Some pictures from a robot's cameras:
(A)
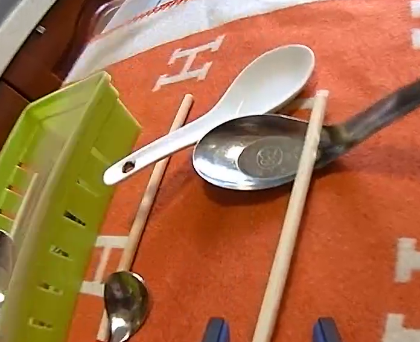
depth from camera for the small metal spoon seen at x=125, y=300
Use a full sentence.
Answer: By my estimate, the small metal spoon seen at x=125, y=300 is 160 mm from the camera.
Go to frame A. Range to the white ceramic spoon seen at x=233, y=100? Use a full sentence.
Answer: The depth of the white ceramic spoon seen at x=233, y=100 is 192 mm.
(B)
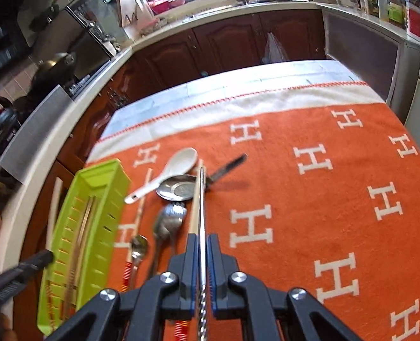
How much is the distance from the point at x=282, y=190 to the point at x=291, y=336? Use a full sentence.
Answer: Measured in 3D, the distance from the point at x=282, y=190 to the point at x=291, y=336 is 178 mm.
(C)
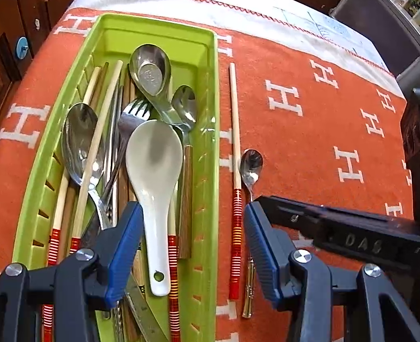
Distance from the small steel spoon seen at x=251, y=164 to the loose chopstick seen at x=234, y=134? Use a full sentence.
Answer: The small steel spoon seen at x=251, y=164 lies at a distance from the loose chopstick seen at x=234, y=134 of about 34 mm.
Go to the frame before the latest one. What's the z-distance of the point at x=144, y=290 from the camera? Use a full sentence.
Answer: Measured from the camera, the point at x=144, y=290 is 64 mm away.
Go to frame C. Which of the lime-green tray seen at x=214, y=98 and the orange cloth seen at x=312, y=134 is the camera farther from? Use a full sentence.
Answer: Between the orange cloth seen at x=312, y=134 and the lime-green tray seen at x=214, y=98, the one that lies farther from the camera is the orange cloth.
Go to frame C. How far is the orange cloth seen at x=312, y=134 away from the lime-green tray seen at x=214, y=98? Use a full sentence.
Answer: The vector from the orange cloth seen at x=312, y=134 to the lime-green tray seen at x=214, y=98 has a length of 140 mm.
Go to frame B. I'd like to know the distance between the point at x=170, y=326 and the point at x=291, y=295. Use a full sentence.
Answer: The actual distance between the point at x=170, y=326 and the point at x=291, y=295 is close to 162 mm.
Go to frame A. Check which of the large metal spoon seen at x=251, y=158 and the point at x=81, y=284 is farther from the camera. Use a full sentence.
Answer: Ranking the large metal spoon seen at x=251, y=158 and the point at x=81, y=284 by depth, the farther comes out as the point at x=81, y=284.
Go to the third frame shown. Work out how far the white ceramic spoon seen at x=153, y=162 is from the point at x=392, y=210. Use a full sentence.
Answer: distance from the white ceramic spoon seen at x=153, y=162 to the point at x=392, y=210 is roughly 306 mm
